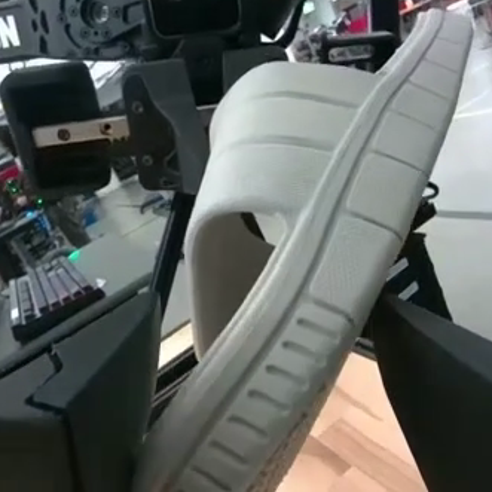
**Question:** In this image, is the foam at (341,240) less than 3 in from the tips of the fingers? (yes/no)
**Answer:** Yes.

